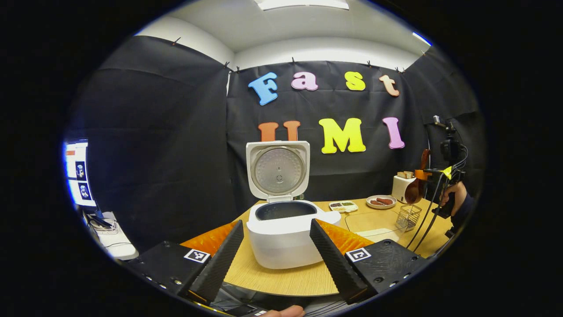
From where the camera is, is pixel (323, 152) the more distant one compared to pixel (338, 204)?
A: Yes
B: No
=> A
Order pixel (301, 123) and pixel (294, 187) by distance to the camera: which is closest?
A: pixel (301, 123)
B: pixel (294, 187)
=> B
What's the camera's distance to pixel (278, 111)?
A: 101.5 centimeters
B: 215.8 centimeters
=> A
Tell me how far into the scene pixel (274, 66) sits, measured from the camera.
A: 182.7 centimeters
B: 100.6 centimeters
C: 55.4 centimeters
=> B
